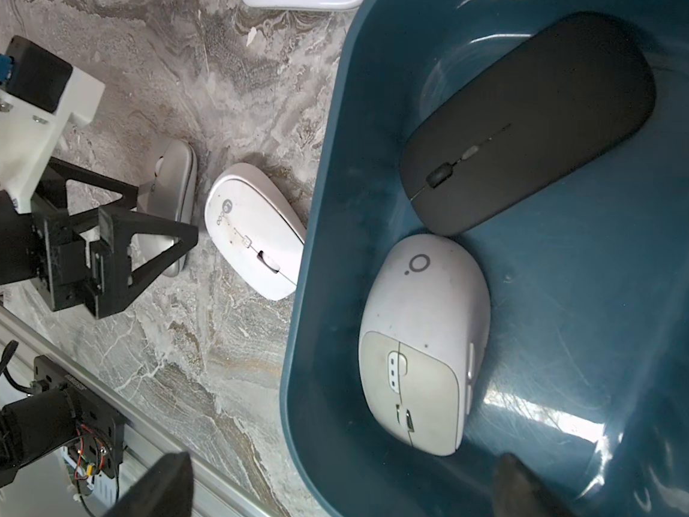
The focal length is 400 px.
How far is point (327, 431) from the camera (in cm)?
22.1
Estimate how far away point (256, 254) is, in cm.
27.4
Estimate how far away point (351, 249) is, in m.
0.216
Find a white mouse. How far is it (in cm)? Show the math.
Position in the image: (423, 337)
Opposite edges: (397, 437), (448, 239)
Span in the image = √((448 − 397)² + (437 − 239)²) = 204 px
Physical span ≈ 10.4 cm
Distance = focal length × physical span ÷ span in the image = 400 × 10.4 ÷ 204 = 20.4 cm
